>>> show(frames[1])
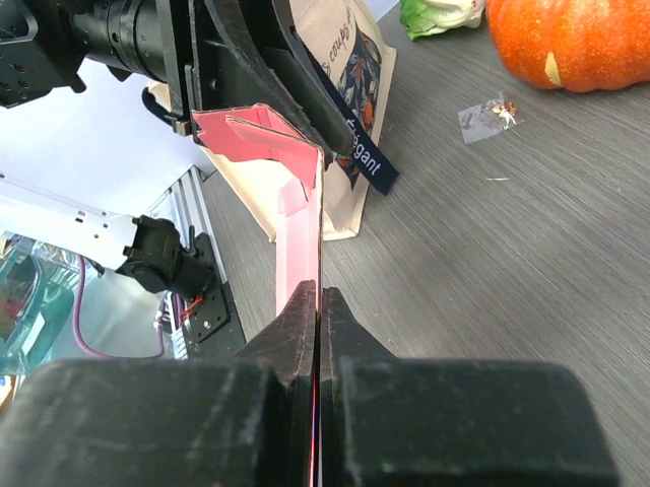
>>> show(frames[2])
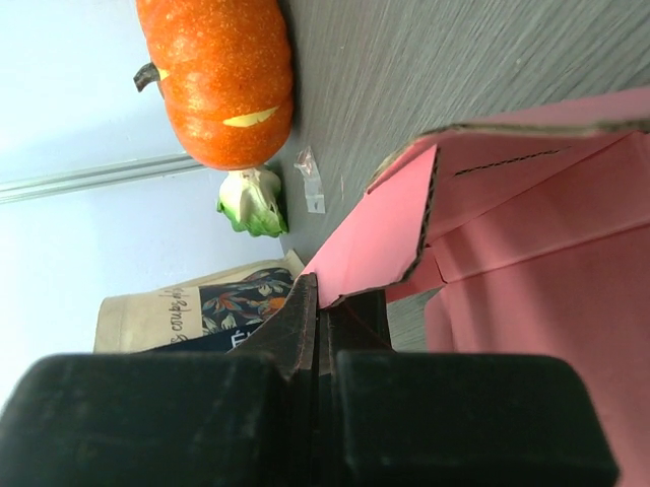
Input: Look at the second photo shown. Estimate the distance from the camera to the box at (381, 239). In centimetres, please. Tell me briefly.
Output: About 9 cm.
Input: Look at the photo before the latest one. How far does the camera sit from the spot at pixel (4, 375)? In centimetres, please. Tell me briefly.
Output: I'd estimate 84 cm.
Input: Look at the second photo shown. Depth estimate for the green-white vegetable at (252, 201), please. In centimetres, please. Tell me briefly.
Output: That's 58 cm.
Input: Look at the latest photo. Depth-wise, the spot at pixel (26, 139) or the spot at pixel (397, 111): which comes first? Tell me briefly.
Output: The spot at pixel (397, 111) is nearer.
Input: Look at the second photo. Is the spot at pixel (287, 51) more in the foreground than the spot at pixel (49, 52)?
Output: Yes.
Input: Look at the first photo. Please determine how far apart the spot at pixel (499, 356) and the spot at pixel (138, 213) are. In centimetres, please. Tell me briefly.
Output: It comes to 79 cm.
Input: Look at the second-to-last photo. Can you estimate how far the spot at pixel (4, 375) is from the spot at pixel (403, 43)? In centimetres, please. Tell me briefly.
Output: I'd say 103 cm.
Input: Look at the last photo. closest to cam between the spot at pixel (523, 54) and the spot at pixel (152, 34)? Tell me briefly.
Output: The spot at pixel (523, 54) sits closer.
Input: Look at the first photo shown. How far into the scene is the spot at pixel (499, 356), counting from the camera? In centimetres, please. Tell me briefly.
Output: I'd say 36 cm.
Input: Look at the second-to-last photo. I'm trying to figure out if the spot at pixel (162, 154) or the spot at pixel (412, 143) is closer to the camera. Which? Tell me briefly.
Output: Looks like the spot at pixel (412, 143).
